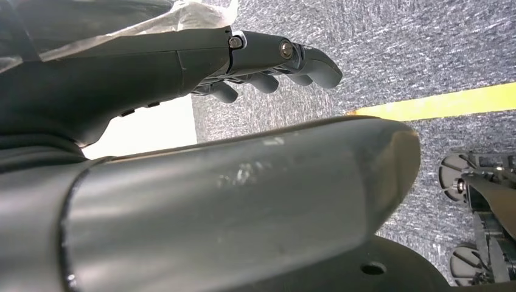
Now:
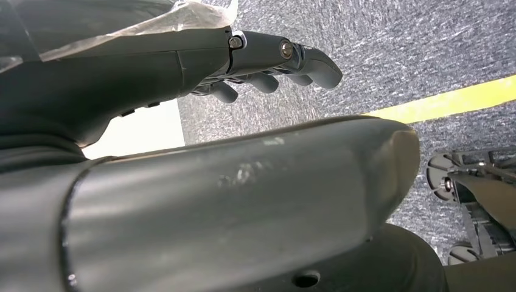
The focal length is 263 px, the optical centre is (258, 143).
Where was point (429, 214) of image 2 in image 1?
[437, 212]
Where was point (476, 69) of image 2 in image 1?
[507, 66]
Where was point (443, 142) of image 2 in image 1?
[460, 141]
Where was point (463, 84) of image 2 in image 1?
[491, 82]
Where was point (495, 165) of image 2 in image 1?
[514, 170]
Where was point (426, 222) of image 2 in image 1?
[432, 220]
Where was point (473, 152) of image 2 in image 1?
[491, 155]
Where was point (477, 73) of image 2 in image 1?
[508, 71]
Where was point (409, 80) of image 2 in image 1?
[432, 73]
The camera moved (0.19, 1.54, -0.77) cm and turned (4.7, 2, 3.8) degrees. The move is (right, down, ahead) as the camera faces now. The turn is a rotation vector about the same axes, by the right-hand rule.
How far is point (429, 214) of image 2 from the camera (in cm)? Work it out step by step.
In image 1: (437, 212)
Lens distortion: small
Without the rotation = (437, 212) rotated by (-4.7, -2, -3.8) degrees = (433, 222)
Parallax in y = 222 - 214 = 8 px, too small to triangulate
Depth ≈ 58.9 cm
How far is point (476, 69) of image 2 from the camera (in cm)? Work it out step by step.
In image 1: (507, 66)
Lens distortion: small
Without the rotation = (507, 66) rotated by (-4.7, -2, -3.8) degrees = (480, 76)
Parallax in y = 76 - 69 = 7 px, too small to triangulate
Depth ≈ 48.6 cm
